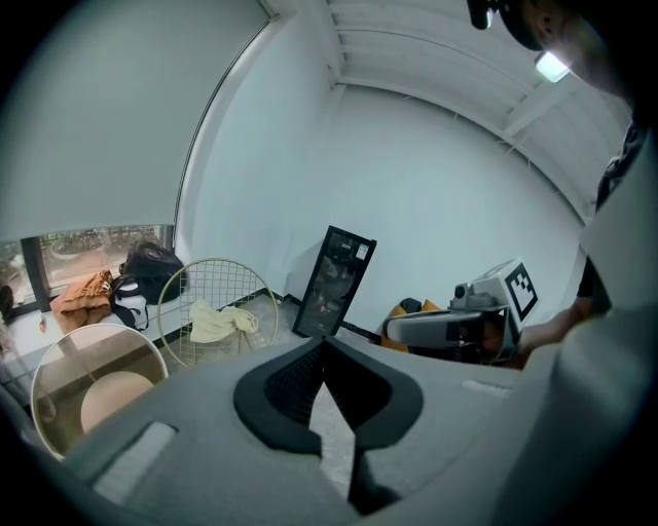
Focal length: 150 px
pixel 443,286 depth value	5 feet
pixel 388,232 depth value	5 feet
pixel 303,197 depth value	5 feet
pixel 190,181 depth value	2 feet
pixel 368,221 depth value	5 feet
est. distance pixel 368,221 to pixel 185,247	5 feet
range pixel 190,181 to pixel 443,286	8 feet
